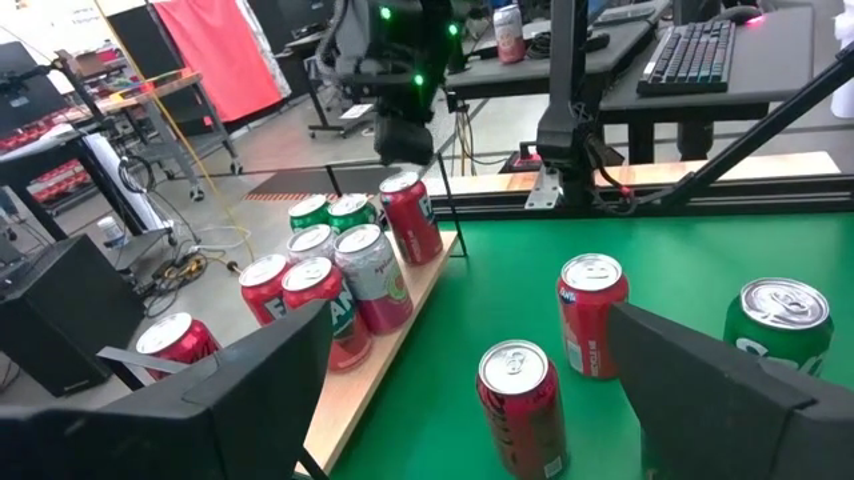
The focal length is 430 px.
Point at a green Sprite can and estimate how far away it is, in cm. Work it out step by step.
Pixel: (310, 214)
Edge pixels: (289, 218), (328, 207)
Apparent size = sqrt((328 - 289)**2 + (218 - 207)**2) = 41 px
Real size ~ 5.5 cm
Depth = focal length * real size / apparent size = 430 * 5.5 / 41 = 57.7 cm
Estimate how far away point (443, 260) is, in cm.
62.8
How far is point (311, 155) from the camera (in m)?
4.077
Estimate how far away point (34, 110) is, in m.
2.553
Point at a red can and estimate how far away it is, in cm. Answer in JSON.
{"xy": [591, 282], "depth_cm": 39.6}
